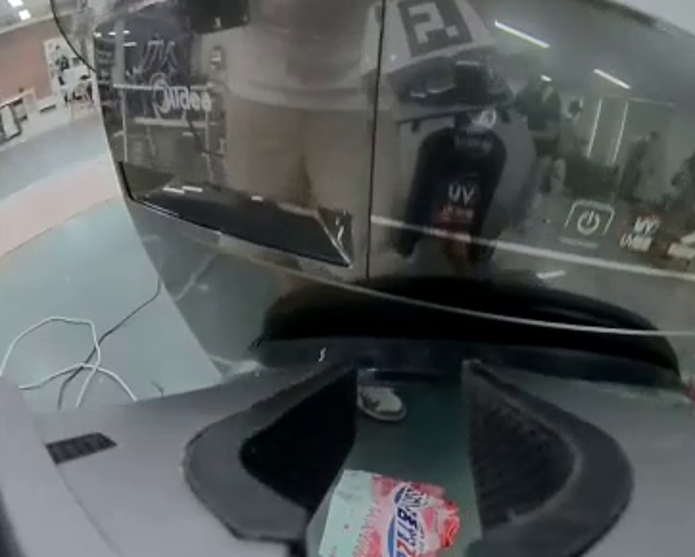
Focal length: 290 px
**Question:** Does the washing machine near (463,154) lie beyond 20 centimetres of the camera?
**Answer:** No.

**Question:** Q: distance between the spot at pixel (509,216) and the washing machine near (463,154) (centimetres)?
**Answer:** 3.3

**Question:** From the camera's point of view, is the spot at pixel (509,216) more than 19 centimetres away?
**Answer:** No.

